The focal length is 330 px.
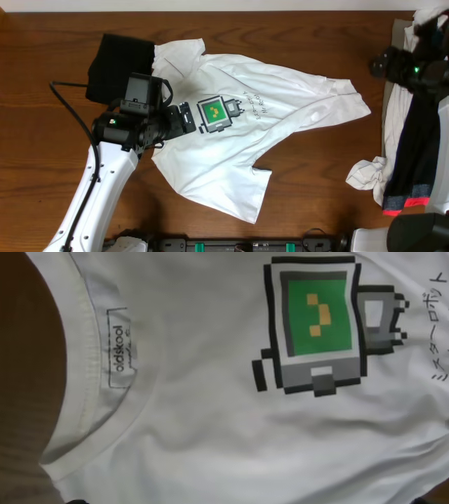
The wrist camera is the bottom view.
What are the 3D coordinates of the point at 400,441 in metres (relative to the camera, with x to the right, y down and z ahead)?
(0.166, 0.059, 0.298)

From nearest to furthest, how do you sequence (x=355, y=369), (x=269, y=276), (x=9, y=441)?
(x=9, y=441) < (x=269, y=276) < (x=355, y=369)

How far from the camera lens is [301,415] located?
276 millimetres

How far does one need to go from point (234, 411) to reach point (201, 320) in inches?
2.96

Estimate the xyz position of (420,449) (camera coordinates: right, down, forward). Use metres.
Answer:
(0.189, 0.069, 0.304)

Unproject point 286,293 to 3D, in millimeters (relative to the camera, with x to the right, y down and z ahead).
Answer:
(50, -67, 267)

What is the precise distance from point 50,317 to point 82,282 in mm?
32

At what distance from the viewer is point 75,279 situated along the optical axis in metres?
0.236

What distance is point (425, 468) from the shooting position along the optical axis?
306 mm

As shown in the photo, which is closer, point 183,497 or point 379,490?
point 183,497

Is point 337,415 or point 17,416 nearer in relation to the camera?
point 17,416

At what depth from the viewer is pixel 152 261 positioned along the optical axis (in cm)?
24.6

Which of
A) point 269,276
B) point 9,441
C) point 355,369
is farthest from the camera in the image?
point 355,369

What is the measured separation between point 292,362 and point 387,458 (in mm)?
133

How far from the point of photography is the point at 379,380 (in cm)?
29.0

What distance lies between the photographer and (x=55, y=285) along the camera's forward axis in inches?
9.20

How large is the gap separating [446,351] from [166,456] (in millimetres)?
275

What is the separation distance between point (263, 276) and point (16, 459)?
0.725 ft

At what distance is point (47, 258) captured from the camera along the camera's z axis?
0.232 metres

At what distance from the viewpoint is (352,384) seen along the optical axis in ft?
0.933

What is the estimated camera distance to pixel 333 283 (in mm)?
275

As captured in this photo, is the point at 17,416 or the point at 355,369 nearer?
the point at 17,416

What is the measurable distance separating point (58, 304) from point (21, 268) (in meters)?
0.030
